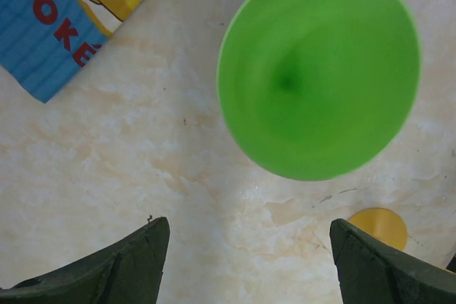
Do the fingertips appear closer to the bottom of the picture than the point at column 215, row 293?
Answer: no
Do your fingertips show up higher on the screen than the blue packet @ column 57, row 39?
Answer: no
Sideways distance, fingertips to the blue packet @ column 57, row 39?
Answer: left: 16.4 cm
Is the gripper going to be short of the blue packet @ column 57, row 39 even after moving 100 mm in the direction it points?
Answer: yes
